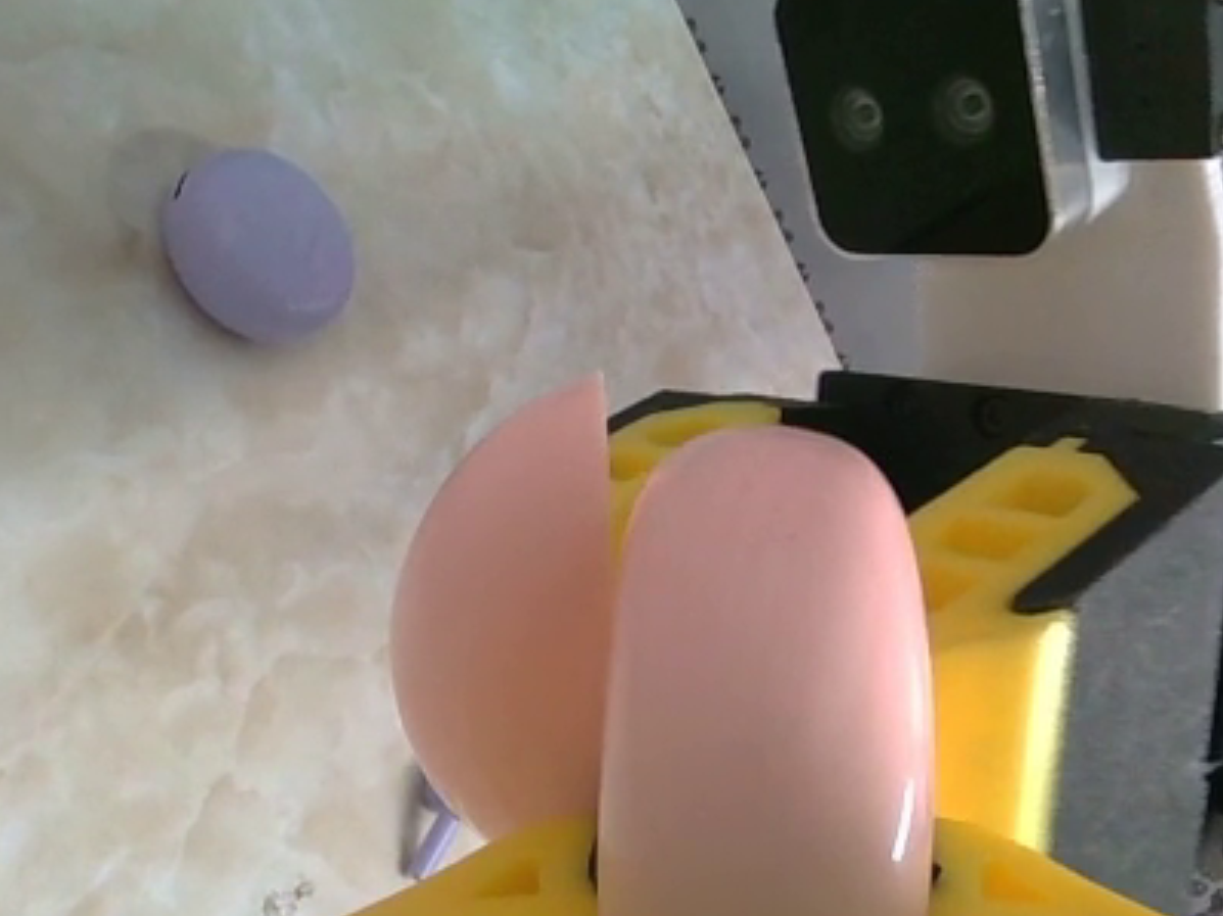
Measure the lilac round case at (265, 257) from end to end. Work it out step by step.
True size ≈ 4.7 cm
Edge pixels: (194, 167), (320, 325)
Size in the image = sqrt((320 - 194)^2 + (325 - 167)^2) = 202 px
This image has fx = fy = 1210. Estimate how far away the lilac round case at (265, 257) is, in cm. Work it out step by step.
Depth = focal length * true size / size in the image = 1210 * 4.7 / 202 = 28.2 cm
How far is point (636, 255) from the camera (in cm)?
48.7
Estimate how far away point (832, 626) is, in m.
0.070
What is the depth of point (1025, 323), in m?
0.183
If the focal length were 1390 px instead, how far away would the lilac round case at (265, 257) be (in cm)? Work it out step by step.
Depth = focal length * true size / size in the image = 1390 * 4.7 / 202 = 32.3 cm
